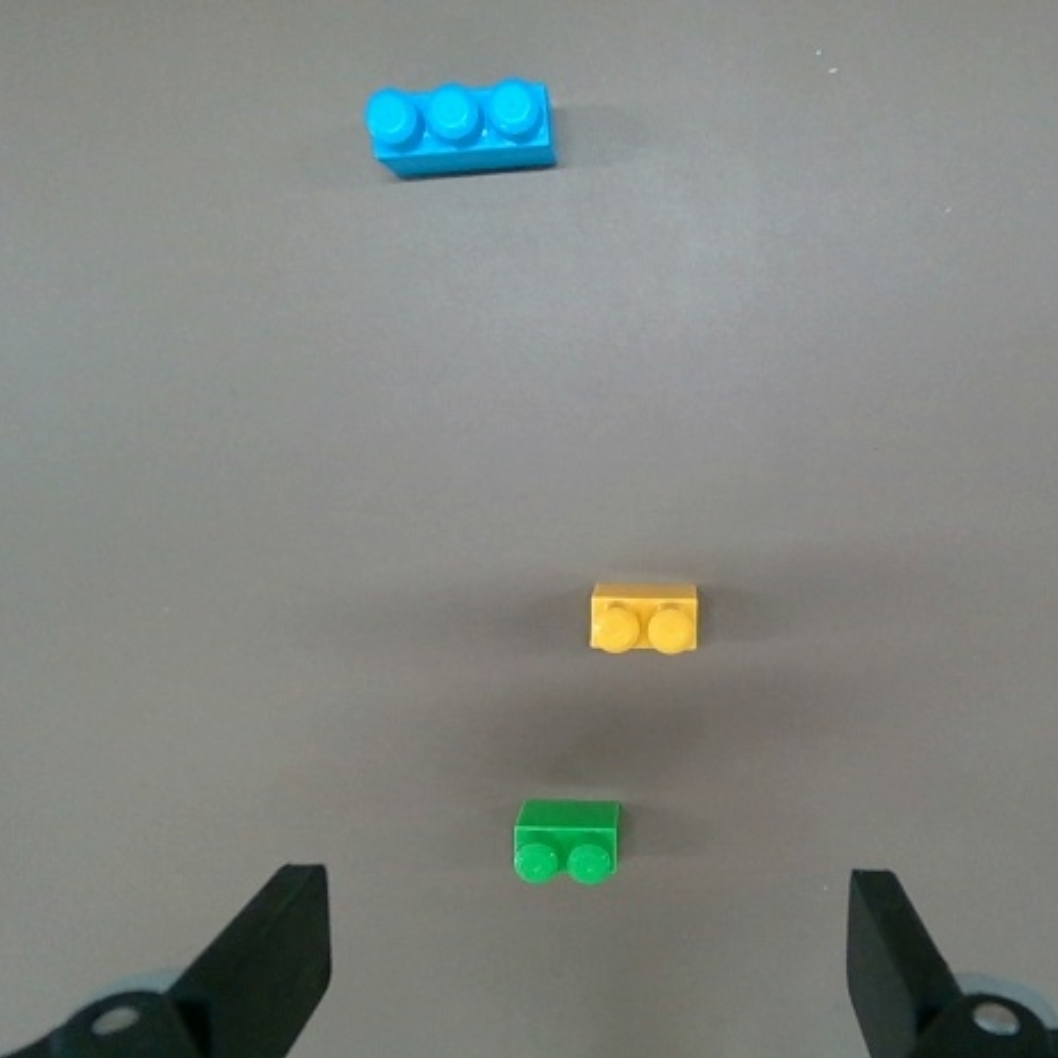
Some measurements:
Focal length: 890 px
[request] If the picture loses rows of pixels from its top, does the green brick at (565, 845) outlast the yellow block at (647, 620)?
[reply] yes
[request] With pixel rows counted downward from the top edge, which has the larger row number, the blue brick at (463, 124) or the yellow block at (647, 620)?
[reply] the yellow block
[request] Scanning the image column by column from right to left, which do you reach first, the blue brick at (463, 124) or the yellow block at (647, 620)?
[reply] the yellow block
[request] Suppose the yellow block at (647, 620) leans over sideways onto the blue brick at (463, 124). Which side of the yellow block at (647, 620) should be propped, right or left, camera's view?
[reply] left
